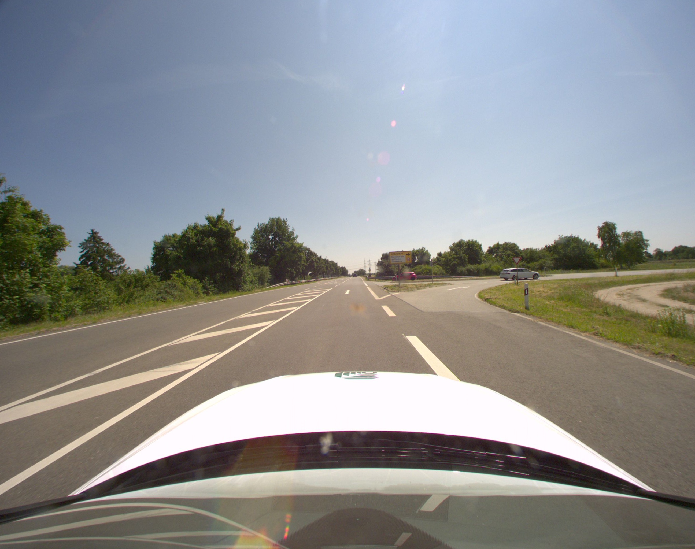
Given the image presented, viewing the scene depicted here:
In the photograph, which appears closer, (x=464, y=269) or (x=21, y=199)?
(x=21, y=199)

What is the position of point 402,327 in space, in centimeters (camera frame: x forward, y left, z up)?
(730, -141, -152)

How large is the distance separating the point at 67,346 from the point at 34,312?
7087 millimetres

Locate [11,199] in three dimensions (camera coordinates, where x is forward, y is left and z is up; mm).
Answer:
(11342, 14865, 3147)

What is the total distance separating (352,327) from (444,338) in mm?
2534

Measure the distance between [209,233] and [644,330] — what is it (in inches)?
1180

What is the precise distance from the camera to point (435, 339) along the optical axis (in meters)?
6.01

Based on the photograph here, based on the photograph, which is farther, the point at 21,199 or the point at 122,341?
the point at 21,199

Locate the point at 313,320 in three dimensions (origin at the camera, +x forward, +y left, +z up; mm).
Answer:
(8659, 1307, -1567)

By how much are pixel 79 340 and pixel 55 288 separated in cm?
732

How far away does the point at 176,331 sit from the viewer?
291 inches

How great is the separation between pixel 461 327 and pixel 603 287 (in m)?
21.0

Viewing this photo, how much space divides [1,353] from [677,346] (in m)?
13.9

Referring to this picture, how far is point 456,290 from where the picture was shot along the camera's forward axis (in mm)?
20181

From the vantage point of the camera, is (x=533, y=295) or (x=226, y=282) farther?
(x=226, y=282)

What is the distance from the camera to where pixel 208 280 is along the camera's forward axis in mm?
25057

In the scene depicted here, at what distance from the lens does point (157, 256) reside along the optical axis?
4355cm

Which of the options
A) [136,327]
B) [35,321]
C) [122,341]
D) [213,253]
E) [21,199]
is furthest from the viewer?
[213,253]

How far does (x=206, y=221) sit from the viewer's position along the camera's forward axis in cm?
2814

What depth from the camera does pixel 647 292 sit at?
54.0ft

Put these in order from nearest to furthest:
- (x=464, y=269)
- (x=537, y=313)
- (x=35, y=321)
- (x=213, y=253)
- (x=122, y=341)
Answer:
1. (x=122, y=341)
2. (x=537, y=313)
3. (x=35, y=321)
4. (x=213, y=253)
5. (x=464, y=269)

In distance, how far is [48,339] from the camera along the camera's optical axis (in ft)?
22.6

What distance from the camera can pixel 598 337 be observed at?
578cm
